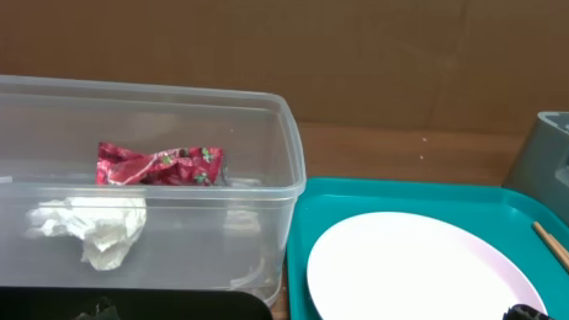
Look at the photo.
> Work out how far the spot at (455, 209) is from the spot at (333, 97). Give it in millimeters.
255 millimeters
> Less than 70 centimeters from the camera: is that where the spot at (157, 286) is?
yes
